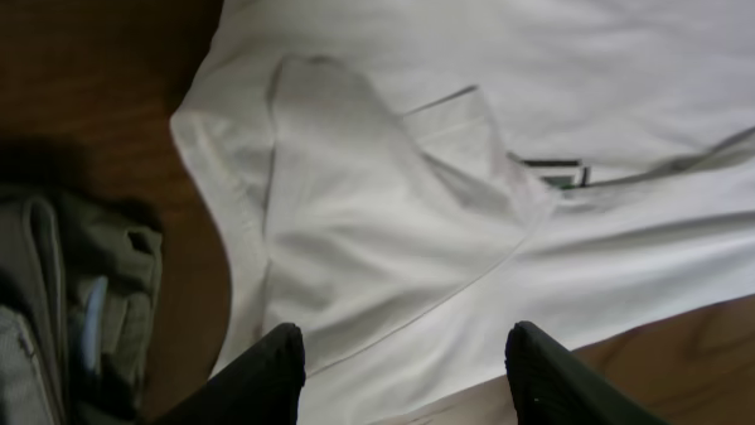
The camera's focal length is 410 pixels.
**How far away from the viewer does the grey garment at (18, 348) sit? Tell me briefly.**
Roughly 17.4 centimetres from the viewpoint.

**With respect to the gripper, is the grey garment at (18, 348) located on the left or on the right? Tell me briefly.**
Easy: left.

